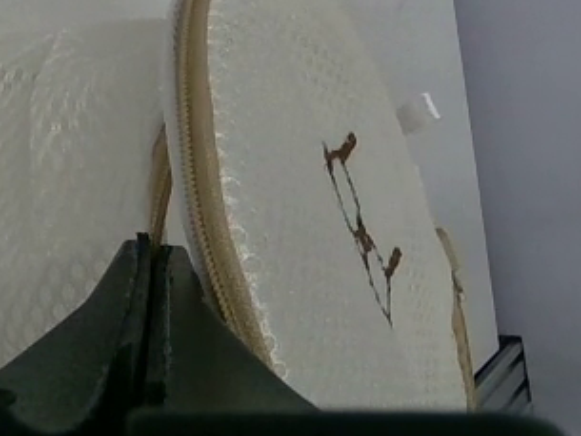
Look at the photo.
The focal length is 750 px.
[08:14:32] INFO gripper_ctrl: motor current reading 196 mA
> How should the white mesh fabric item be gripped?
Gently, without snagging the mesh
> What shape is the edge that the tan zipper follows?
The zipper follows a long, curved edge.
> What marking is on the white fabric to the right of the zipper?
Brown stitched-looking marks joined by thin dark lines
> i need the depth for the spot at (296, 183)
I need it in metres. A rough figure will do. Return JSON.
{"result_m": 0.17}
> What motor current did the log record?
196 mA
